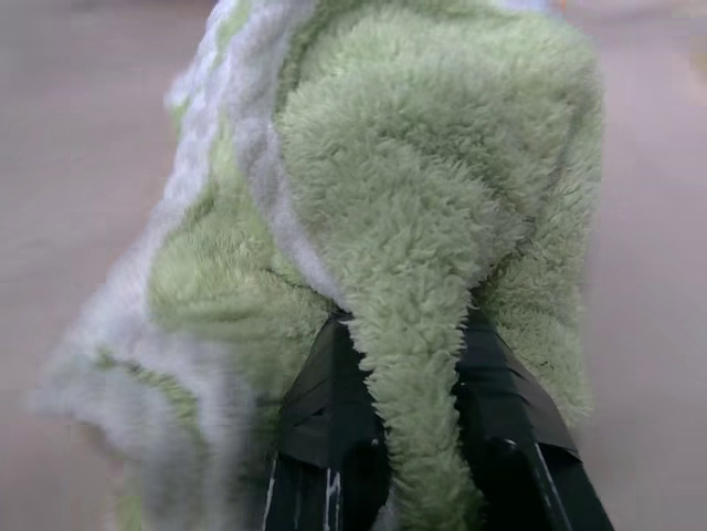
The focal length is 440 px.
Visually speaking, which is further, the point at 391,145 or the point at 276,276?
the point at 276,276

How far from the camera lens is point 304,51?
77mm

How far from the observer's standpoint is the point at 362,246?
2.60 inches

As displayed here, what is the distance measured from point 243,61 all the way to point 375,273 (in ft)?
0.157

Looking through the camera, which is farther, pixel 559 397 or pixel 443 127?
pixel 559 397

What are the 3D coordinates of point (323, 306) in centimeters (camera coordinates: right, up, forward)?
(-0.5, -0.8, 8.4)

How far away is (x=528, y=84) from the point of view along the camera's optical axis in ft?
0.240

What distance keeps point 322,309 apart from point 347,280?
0.019 meters

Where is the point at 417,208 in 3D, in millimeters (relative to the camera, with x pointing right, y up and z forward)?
(10, 8, 64)

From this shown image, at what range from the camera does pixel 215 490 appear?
0.068 metres

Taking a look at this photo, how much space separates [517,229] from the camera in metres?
0.079

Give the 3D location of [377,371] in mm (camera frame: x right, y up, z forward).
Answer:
(4, -15, 60)

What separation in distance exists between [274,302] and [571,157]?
2.55 inches

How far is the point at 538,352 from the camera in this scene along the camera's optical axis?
3.56 inches

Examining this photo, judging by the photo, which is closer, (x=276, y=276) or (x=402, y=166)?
(x=402, y=166)

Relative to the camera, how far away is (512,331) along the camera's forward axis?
9.1 cm

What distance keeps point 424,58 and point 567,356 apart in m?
0.067

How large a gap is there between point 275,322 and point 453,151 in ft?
0.145

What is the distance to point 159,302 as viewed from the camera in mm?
85

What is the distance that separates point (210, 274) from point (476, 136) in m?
0.057

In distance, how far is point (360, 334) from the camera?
0.208 ft
